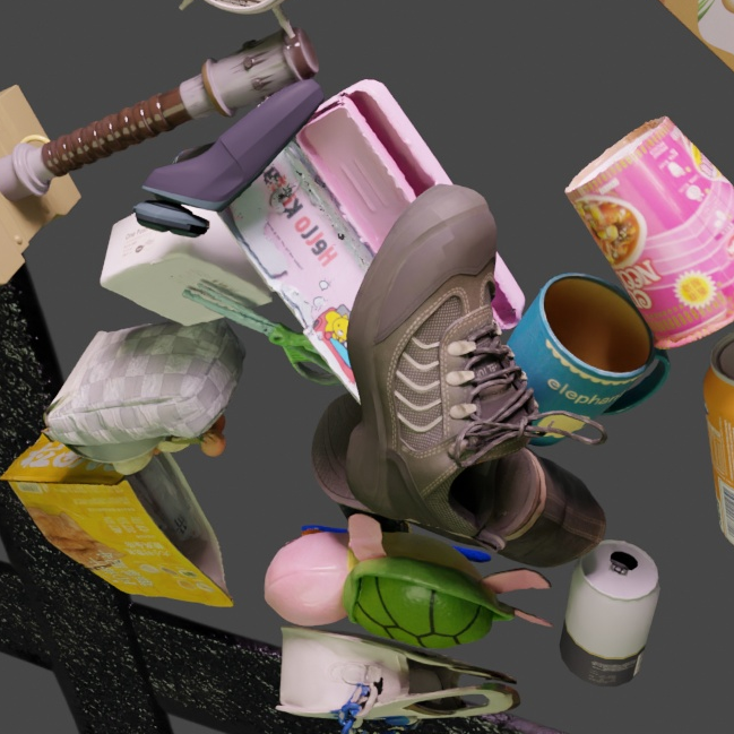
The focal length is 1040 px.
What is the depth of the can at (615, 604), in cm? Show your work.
Edges: (628, 542), (589, 682)
Real span across the view ≈ 11.5 cm
Span in pixels = √((628 − 589)² + (682 − 542)²) = 145 px
Depth = focal length × real span / span in pixels = 1040 × 11.5 / 145 = 82.5 cm
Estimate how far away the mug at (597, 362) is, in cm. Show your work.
Edges: (554, 276), (613, 412)
Real span across the view ≈ 10.0 cm
Span in pixels = √((613 − 554)² + (412 − 276)²) = 148 px
Depth = focal length × real span / span in pixels = 1040 × 10.0 / 148 = 70.3 cm
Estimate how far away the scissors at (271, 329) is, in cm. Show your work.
Edges: (194, 284), (339, 383)
Real span across the view ≈ 13.3 cm
Span in pixels = √((339 − 194)² + (383 − 284)²) = 176 px
Depth = focal length × real span / span in pixels = 1040 × 13.3 / 176 = 78.6 cm
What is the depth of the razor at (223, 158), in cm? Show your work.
Edges: (309, 79), (160, 231)
Real span across the view ≈ 13.6 cm
Span in pixels = √((309 − 160)² + (231 − 79)²) = 213 px
Depth = focal length × real span / span in pixels = 1040 × 13.6 / 213 = 66.4 cm
